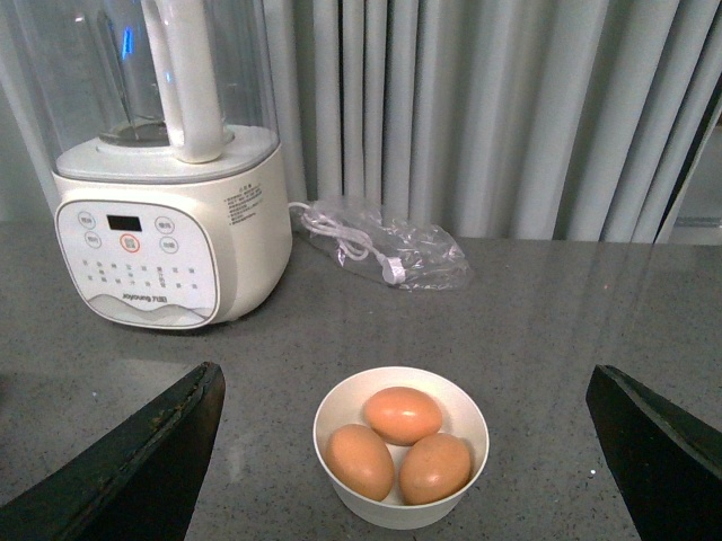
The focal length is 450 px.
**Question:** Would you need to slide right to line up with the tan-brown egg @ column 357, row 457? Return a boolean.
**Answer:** False

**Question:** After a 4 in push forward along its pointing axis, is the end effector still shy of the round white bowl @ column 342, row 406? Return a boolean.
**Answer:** True

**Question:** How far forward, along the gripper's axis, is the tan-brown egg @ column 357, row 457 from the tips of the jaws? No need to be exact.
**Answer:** Approximately 12 cm

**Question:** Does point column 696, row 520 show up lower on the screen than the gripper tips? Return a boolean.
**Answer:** True

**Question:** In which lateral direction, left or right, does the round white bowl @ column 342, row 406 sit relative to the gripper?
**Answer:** Left

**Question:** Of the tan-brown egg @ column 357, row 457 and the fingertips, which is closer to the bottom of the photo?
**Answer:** The tan-brown egg @ column 357, row 457

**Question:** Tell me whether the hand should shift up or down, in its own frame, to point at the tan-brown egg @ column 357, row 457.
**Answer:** Down

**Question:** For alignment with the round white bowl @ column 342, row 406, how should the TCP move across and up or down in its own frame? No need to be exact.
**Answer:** 2 cm left and 18 cm down

